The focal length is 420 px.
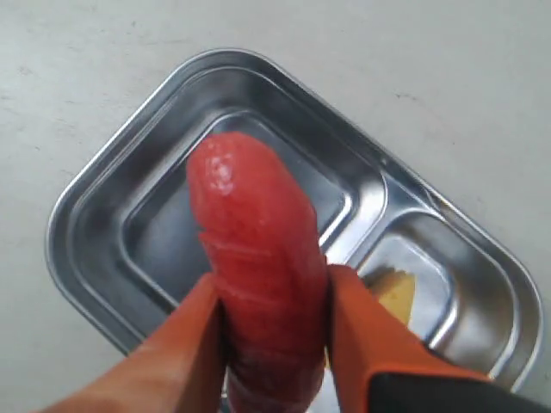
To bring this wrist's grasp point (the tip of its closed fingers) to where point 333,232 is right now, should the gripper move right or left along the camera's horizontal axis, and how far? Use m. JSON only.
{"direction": "right", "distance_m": 0.036}

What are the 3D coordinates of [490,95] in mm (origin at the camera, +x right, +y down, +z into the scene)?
(144, -62, 284)

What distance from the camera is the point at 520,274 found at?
20.4cm

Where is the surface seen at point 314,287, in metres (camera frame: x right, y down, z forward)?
(0.010, 0.024, 0.100)

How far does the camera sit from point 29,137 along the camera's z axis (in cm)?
26.7

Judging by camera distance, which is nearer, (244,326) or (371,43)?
(244,326)

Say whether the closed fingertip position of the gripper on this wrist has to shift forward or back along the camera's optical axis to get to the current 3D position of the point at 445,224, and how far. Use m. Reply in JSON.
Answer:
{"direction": "forward", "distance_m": 0.107}

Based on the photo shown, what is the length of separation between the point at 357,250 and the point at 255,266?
0.170 meters

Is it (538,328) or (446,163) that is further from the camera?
(446,163)

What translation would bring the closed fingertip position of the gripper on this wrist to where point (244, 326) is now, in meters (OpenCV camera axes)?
(-0.007, -0.005, -0.034)

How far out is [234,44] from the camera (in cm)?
28.2

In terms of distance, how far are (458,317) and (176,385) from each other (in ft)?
0.768

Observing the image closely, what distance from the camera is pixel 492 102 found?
0.928 feet

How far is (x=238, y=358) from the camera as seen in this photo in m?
0.075

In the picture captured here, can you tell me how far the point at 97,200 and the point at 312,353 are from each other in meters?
0.186

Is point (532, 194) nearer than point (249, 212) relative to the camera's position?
No

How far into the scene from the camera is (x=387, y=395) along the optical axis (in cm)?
6.2

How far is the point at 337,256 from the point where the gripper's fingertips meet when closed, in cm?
13.9

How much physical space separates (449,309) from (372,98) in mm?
141

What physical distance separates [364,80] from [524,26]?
118mm

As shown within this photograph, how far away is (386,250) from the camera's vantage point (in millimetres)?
259

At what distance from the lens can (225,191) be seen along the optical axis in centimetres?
8.9

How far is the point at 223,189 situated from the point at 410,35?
0.814 ft

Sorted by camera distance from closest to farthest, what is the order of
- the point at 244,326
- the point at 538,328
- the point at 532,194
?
1. the point at 244,326
2. the point at 538,328
3. the point at 532,194

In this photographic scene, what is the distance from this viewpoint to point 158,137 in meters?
0.245

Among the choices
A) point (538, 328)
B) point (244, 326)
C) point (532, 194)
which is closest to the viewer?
point (244, 326)

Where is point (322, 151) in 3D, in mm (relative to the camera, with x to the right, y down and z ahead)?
(30, -23, 259)
